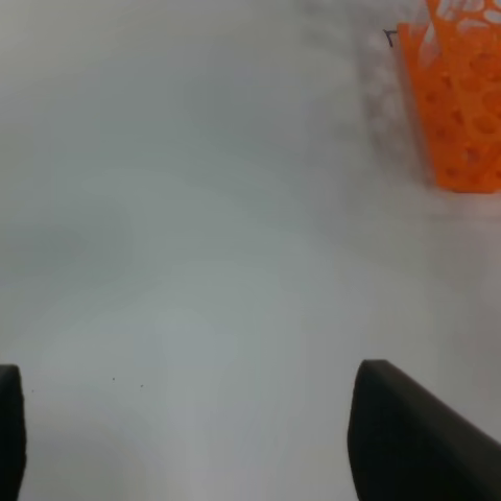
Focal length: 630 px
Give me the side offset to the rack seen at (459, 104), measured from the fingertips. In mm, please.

right by 185 millimeters

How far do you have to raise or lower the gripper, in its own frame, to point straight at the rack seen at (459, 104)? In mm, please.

up by 2 millimeters

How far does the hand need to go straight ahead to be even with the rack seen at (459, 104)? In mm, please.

318 millimeters

